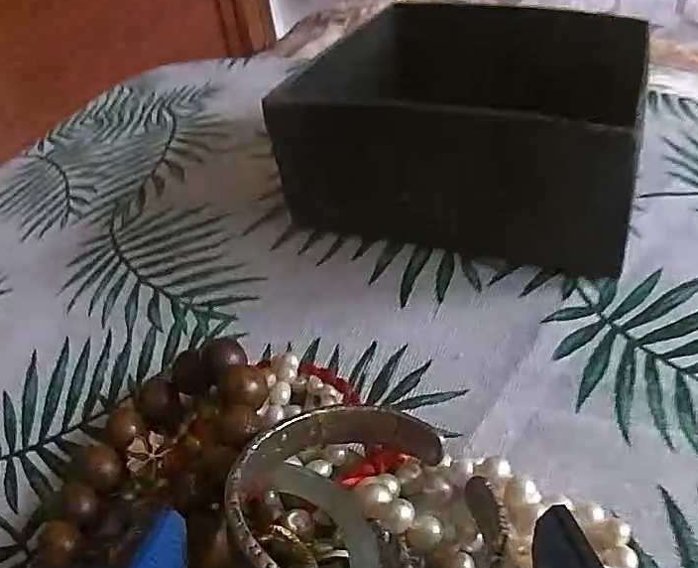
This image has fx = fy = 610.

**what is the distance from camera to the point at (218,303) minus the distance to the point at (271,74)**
Approximately -176 millimeters

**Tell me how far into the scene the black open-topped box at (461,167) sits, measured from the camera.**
Approximately 190 millimeters

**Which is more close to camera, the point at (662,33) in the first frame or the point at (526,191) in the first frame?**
The point at (526,191) in the first frame

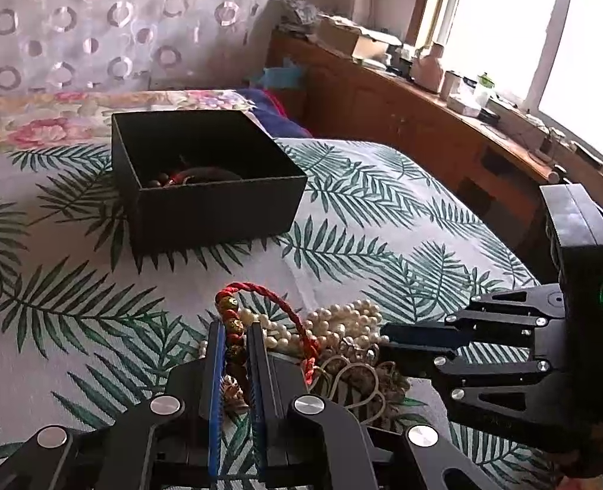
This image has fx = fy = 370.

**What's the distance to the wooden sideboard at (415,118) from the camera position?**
Approximately 1448 millimeters

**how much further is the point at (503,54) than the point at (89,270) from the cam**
Approximately 1294 millimeters

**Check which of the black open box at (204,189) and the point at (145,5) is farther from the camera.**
The point at (145,5)

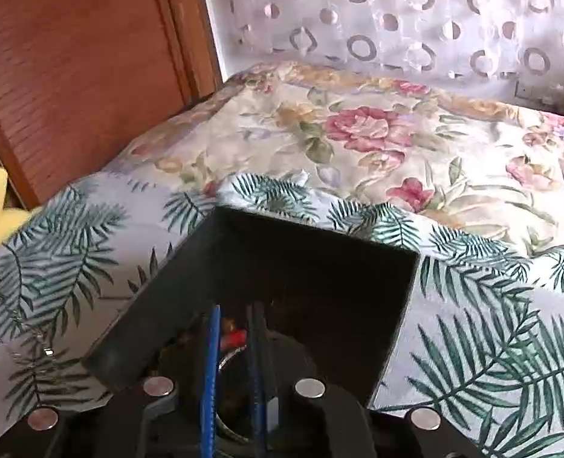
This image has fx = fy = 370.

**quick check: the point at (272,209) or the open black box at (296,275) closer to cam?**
The open black box at (296,275)

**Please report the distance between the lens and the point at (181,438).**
Approximately 66 millimeters

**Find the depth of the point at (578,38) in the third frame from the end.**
Approximately 253 millimeters

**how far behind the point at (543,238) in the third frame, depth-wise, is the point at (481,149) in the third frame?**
Approximately 254 millimeters

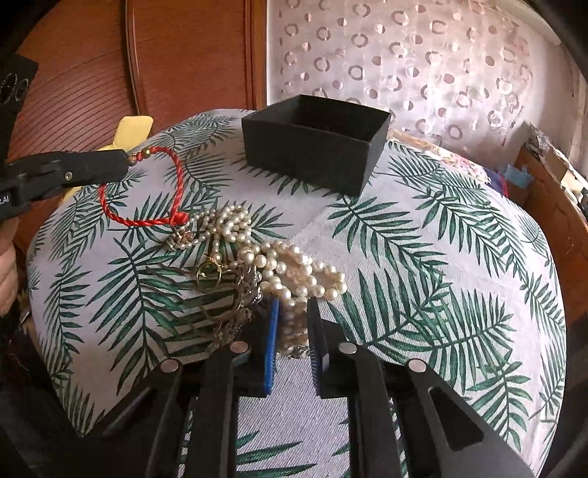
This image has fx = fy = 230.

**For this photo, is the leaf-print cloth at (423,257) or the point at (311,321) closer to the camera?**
The point at (311,321)

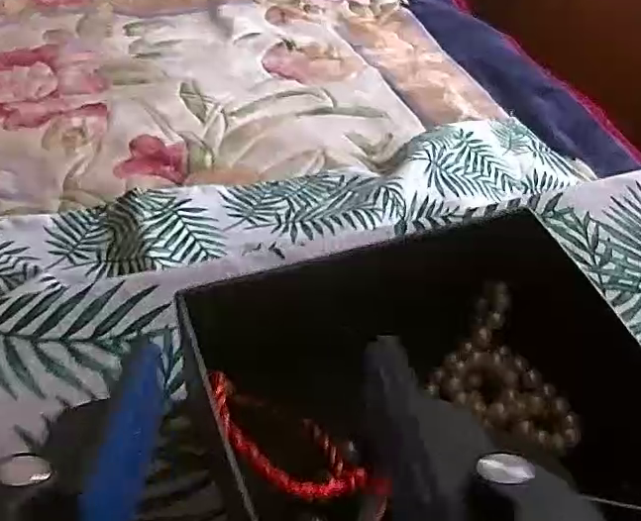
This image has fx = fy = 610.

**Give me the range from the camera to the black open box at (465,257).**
Approximately 206 millimeters

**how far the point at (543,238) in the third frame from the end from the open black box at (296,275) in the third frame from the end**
Approximately 637 millimeters

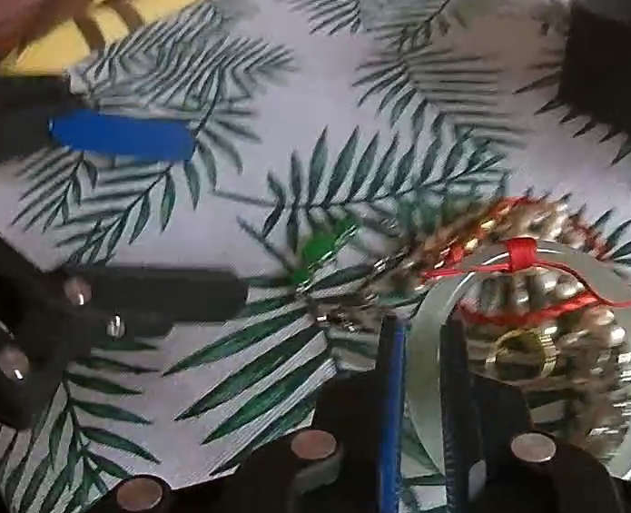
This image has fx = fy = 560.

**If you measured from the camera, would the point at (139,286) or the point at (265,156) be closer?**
The point at (139,286)

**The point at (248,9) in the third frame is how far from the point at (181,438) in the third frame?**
Approximately 2231 millimeters

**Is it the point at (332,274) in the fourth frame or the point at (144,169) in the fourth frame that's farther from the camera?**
The point at (144,169) in the fourth frame

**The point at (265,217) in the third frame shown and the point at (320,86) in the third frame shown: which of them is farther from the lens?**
The point at (320,86) in the third frame shown

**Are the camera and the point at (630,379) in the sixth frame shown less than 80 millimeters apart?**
No

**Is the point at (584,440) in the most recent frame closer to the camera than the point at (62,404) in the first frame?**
Yes

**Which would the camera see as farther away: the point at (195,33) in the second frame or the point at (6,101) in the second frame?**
The point at (195,33) in the second frame

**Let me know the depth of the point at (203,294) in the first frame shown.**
Approximately 224 millimeters

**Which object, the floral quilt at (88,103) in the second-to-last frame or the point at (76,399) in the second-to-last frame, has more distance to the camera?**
The floral quilt at (88,103) in the second-to-last frame

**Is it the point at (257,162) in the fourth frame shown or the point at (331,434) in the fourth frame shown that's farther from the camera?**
The point at (257,162) in the fourth frame shown

